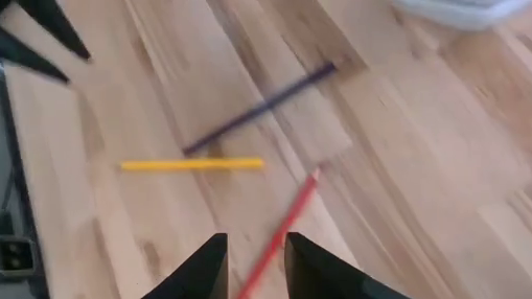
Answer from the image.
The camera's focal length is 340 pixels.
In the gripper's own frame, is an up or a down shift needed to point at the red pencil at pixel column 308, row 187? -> Down.
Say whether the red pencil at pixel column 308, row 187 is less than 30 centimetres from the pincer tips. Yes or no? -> Yes.
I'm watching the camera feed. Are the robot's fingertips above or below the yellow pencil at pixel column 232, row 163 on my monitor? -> Below.
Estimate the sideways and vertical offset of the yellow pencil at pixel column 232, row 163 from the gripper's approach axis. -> Left 0.6 centimetres, down 3.3 centimetres.
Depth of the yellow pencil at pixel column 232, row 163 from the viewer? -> Around 31.5 centimetres.
